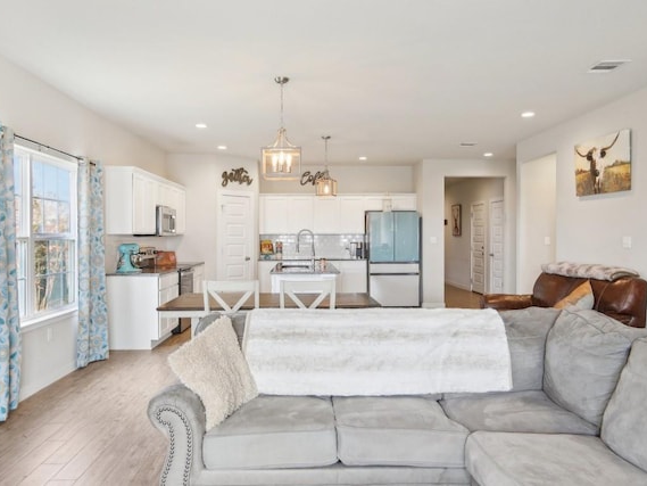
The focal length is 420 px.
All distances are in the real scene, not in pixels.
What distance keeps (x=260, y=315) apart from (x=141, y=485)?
1.11 metres

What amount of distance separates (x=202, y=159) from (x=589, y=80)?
557cm

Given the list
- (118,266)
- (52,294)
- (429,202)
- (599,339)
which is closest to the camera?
(599,339)

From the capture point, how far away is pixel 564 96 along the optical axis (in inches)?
172

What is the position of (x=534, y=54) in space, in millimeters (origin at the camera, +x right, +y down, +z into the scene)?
(1656, -1480, 3339)

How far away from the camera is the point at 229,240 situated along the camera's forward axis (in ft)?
24.1

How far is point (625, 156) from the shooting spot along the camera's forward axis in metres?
4.38

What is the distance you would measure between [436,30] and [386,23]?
377mm

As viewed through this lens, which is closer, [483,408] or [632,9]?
[483,408]

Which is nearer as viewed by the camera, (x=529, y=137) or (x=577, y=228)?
(x=577, y=228)

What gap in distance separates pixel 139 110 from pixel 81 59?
137 centimetres

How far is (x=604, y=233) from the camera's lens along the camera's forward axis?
4699 mm

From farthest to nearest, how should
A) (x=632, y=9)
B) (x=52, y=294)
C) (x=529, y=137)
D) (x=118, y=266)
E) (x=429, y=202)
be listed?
(x=429, y=202)
(x=529, y=137)
(x=118, y=266)
(x=52, y=294)
(x=632, y=9)

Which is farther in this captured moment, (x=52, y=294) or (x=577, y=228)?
(x=577, y=228)

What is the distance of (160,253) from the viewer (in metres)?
6.02

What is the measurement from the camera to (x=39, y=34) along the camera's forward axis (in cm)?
292

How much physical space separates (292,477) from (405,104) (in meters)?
3.84

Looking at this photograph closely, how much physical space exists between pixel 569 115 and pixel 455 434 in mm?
4588

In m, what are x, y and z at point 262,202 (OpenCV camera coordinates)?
(-1.18, -0.78, 8.04)

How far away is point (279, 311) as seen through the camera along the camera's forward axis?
8.23 feet

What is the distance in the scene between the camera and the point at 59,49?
3.15 meters

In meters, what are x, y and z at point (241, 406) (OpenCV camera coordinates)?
(-0.41, 0.83, 2.12)

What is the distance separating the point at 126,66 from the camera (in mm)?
3478
